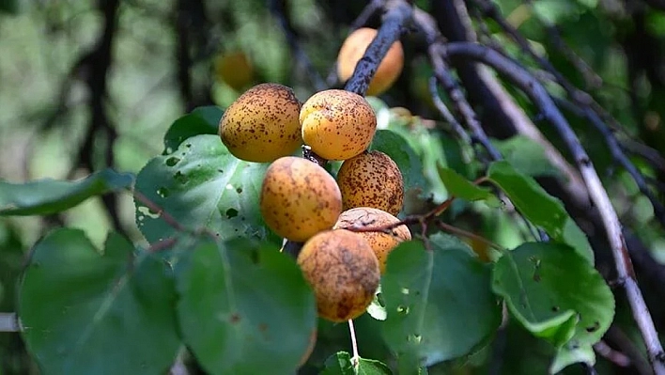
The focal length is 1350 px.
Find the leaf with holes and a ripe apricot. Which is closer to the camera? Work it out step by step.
Leaf with holes: at (202, 191), depth ≈ 69.4 cm
Ripe apricot: at (340, 273), depth ≈ 54.1 cm
Depths: 54.1 < 69.4
Closer to the camera: ripe apricot
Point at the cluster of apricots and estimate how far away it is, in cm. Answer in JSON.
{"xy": [317, 190], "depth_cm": 56.1}
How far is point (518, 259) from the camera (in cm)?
58.7
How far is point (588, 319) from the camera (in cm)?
60.3
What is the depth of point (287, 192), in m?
0.560
